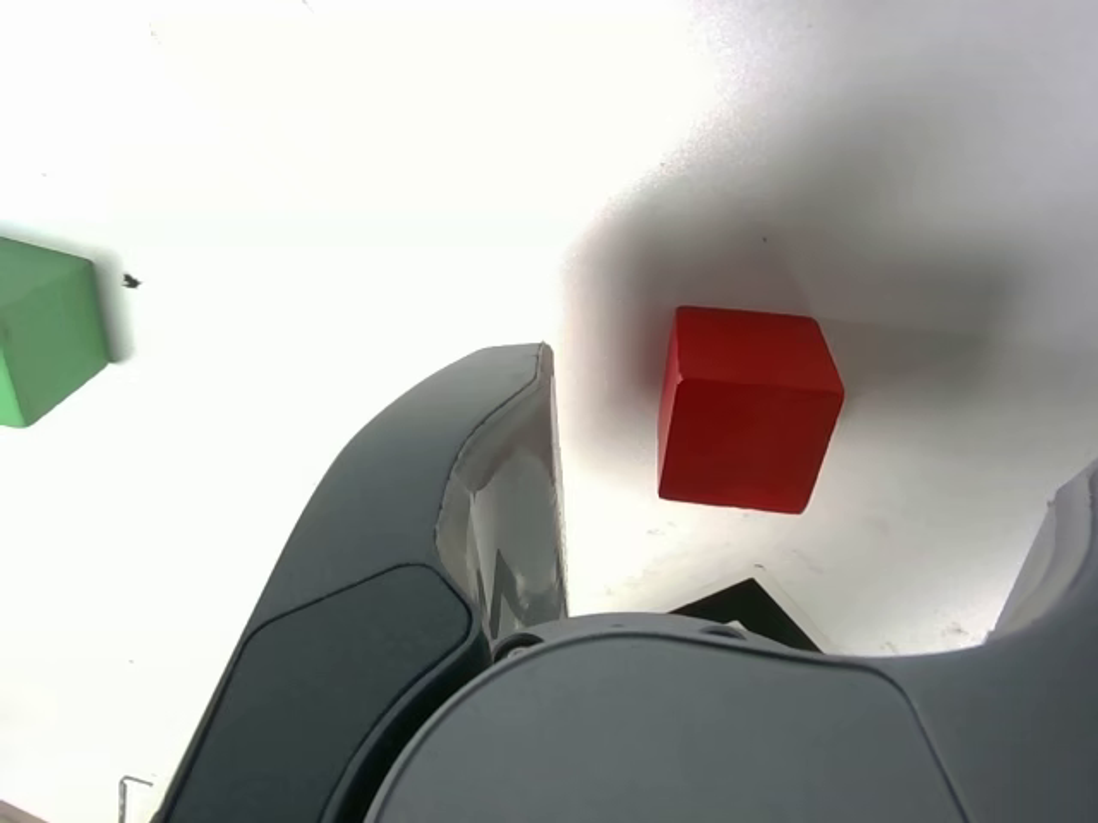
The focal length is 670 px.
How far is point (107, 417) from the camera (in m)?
0.25
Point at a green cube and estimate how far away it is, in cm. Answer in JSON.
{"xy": [43, 328], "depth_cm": 19.9}
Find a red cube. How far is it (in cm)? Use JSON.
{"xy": [752, 408], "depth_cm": 16.4}
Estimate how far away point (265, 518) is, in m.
0.27
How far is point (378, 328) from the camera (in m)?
0.21
